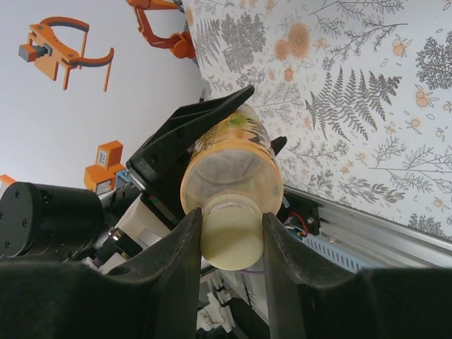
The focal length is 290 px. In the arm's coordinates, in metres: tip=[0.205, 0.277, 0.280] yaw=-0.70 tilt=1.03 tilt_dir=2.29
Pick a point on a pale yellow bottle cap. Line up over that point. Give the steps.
Pale yellow bottle cap: at (234, 238)
Where the gripper would land: right of the picture
Gap right in the picture: about 0.015 m (as if seen from straight overhead; perspective puts the point's pixel left of the landing spot)
Gap up in the picture: about 0.004 m
Picture right, in the arm's axes = (cos(yaw), sin(yaw)) = (cos(-0.70), sin(-0.70)) = (0.765, -0.644)
Picture up, in the arm's axes = (-sin(yaw), cos(yaw)) = (0.644, 0.765)
Move = gap right * picture right + gap up * picture up = 0.015 * (0.765, -0.644) + 0.004 * (0.644, 0.765) = (0.014, -0.007) m
Target = tip + move = (0.205, 0.277) + (0.014, -0.007) = (0.219, 0.270) m
Length of the move = sqrt(0.014^2 + (-0.007)^2) = 0.016 m
Lined up before moving (within 0.02 m)? 0.016 < 0.02, so yes
